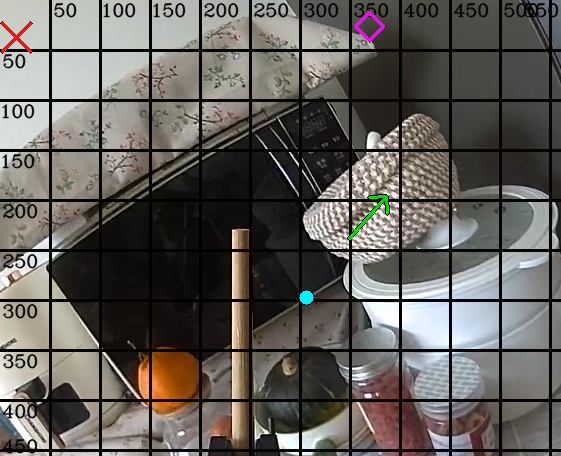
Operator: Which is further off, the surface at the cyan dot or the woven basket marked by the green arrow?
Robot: surface at the cyan dot
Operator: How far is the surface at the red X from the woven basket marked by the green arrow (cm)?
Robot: 88.7
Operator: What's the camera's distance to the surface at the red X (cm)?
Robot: 75.3
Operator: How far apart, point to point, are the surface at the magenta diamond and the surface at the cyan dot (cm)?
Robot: 47.9
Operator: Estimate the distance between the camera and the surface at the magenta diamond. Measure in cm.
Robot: 66.5
